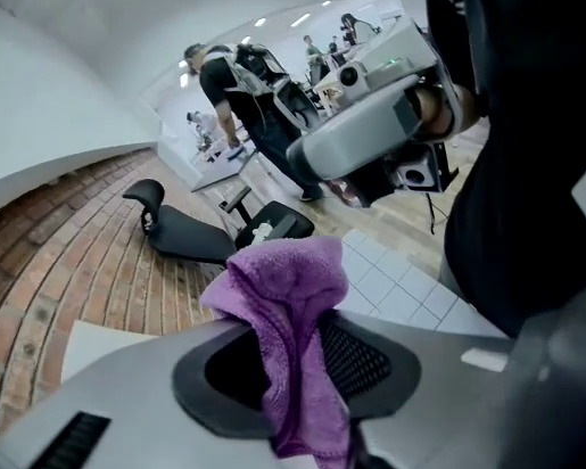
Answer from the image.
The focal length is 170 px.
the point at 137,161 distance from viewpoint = 112 centimeters
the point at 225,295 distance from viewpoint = 9 centimeters
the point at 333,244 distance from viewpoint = 11 centimeters
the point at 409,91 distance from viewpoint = 7 centimeters
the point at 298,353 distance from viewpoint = 9 centimeters
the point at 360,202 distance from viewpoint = 15 centimeters
